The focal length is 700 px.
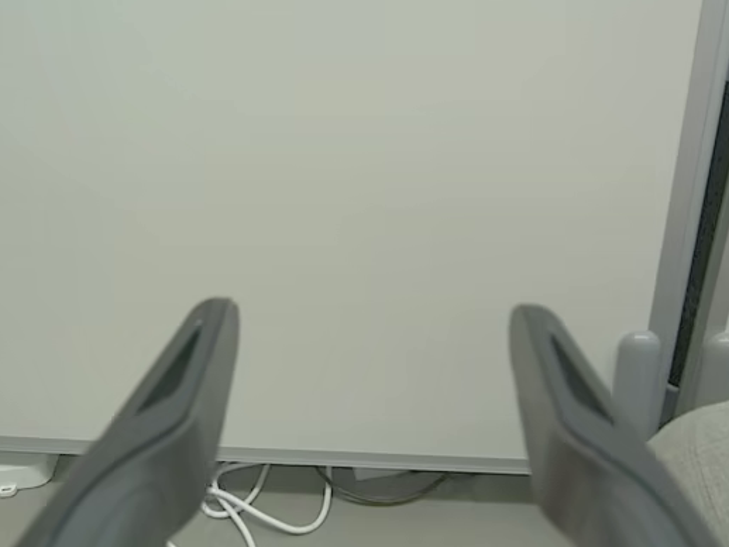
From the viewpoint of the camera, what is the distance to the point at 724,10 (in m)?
0.545

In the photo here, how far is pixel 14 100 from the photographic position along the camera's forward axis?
2.078 ft

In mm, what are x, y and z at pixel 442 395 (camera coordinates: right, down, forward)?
(80, 128, 721)

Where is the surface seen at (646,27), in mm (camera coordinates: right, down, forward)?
(228, -199, 556)

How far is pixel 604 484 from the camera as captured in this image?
0.250ft

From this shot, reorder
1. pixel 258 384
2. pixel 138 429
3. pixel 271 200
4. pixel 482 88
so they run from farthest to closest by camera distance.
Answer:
pixel 258 384 → pixel 271 200 → pixel 482 88 → pixel 138 429

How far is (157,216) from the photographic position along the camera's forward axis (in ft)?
2.186

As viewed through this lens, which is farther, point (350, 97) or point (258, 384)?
point (258, 384)

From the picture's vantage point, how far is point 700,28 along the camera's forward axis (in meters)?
0.552

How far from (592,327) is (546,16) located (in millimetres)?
294

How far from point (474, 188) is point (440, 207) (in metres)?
0.036

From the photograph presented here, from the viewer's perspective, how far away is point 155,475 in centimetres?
7.9

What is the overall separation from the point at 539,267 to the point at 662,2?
9.70 inches

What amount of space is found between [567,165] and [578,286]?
12.1 centimetres

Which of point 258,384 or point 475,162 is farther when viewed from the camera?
point 258,384

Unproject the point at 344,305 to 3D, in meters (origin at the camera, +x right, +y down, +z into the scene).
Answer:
(-0.021, 0.032, 0.686)

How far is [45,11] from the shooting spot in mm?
598

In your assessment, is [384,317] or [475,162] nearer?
[475,162]

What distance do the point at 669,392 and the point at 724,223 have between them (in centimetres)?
19.0

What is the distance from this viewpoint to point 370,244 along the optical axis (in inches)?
25.84

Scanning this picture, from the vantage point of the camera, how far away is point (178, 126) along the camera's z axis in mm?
628

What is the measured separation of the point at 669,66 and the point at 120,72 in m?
0.468

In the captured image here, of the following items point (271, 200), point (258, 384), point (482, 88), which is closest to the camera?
point (482, 88)
